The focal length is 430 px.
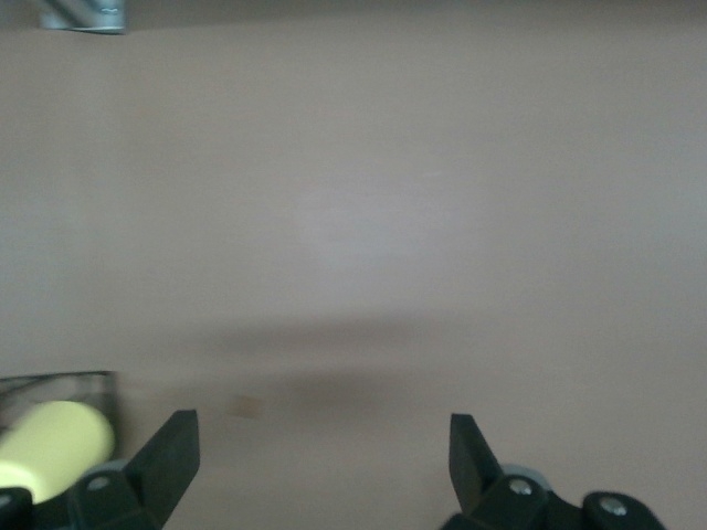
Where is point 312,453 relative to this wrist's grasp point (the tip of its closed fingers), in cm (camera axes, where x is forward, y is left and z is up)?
(30.4, 3.8, -14.5)

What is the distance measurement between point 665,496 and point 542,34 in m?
0.54

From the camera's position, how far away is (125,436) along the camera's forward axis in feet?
1.52

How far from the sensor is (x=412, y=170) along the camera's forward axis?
1.549 ft

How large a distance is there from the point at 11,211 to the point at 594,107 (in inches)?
25.80

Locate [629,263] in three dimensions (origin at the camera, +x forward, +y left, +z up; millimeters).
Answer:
(477, -307, 4)

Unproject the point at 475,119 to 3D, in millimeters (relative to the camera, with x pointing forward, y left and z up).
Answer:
(474, -133, 164)

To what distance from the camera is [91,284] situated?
1.519 ft

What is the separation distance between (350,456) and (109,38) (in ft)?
1.74

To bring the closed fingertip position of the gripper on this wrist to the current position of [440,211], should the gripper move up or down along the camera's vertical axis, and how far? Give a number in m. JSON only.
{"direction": "up", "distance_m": 0.121}

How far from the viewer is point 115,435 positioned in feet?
1.52

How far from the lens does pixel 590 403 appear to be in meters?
0.47

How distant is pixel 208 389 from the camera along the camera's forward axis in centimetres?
46.5

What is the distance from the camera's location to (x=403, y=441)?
0.47 metres

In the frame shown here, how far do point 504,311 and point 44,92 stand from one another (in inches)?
22.01

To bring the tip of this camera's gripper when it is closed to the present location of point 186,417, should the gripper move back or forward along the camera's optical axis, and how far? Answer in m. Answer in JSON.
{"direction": "back", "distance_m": 0.023}

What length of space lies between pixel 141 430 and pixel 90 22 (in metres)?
0.44

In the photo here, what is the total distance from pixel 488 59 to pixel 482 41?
0.02m

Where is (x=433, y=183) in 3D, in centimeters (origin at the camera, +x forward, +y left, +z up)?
(47.3, -8.5, 9.2)

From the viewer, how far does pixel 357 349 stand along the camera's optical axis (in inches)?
18.48

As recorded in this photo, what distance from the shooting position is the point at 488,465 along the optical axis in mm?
115

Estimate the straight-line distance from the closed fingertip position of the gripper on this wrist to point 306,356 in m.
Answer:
0.31
